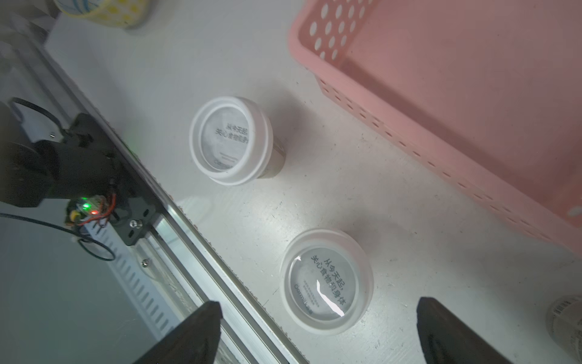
Determine whether pixel 495,108 is positioned at a distance of less than 39 centimeters from the camera. Reply YES or NO.
YES
Now find how far pixel 544,324 is from pixel 513,290.
About 3.4 centimeters
distance camera pixel 513,290
About 18.2 centimeters
I need to know which of pixel 544,324 and pixel 424,327 is farther from the camera.
Pixel 544,324
If you measured straight from pixel 421,31 to pixel 495,108 with a ruler, what would you get?
About 9.8 centimeters
For this image, is pixel 421,31 less than 46 centimeters away from the camera? Reply YES or NO.
YES
